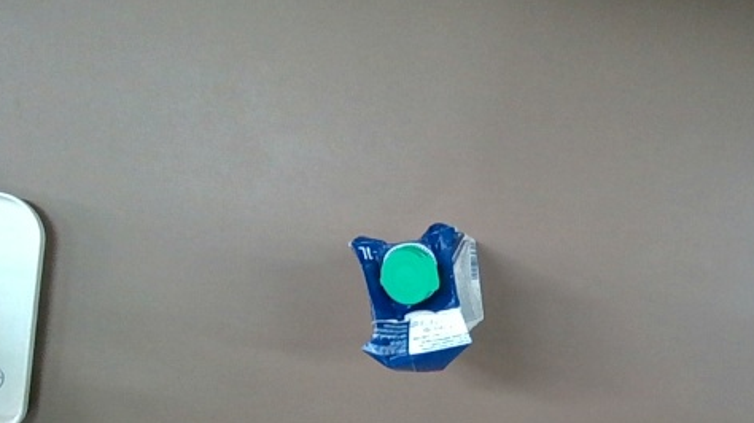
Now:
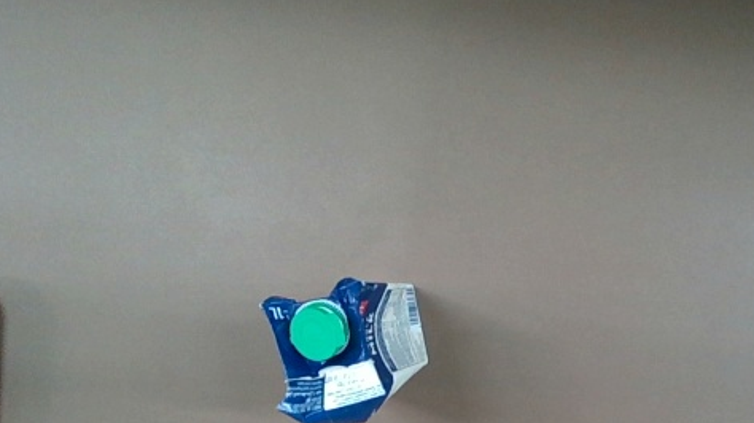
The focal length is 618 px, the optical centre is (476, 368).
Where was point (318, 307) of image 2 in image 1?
[412, 250]
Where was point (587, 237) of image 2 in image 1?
[654, 205]
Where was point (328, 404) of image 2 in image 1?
[413, 348]
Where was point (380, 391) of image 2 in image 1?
[467, 340]
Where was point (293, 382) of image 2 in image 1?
[380, 324]
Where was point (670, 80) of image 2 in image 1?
out of view
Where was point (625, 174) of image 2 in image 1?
[699, 143]
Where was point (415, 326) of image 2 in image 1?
[475, 281]
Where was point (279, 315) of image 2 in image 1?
[368, 255]
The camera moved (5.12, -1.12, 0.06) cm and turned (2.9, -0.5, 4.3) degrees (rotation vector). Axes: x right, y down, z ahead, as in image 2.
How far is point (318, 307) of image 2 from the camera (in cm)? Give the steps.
In image 1: (412, 250)
Lens distortion: small
Without the rotation = (412, 250) rotated by (-2.9, 0.5, -4.3) degrees = (411, 287)
Parallax in x = 411 − 318 = 93 px
Pixels from centre = 411 − 476 = -65 px
Depth = (focal length × move right − pixels from centre × move ahead) ÷ parallax = (618 × 5.12 − (-65) × 0.06) ÷ 93 = (3164.16 − (-3.9)) ÷ 93 = 3168.06 ÷ 93 = 34.1 cm
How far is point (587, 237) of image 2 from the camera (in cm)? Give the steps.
In image 1: (654, 205)
Lens distortion: small
Without the rotation = (654, 205) rotated by (-2.9, 0.5, -4.3) degrees = (646, 225)
Parallax in x = 646 − 587 = 59 px
Pixels from centre = 646 − 476 = 170 px
Depth = (focal length × move right − pixels from centre × move ahead) ÷ parallax = (618 × 5.12 − 170 × 0.06) ÷ 59 = (3164.16 − 10.2) ÷ 59 = 3153.96 ÷ 59 = 53.5 cm
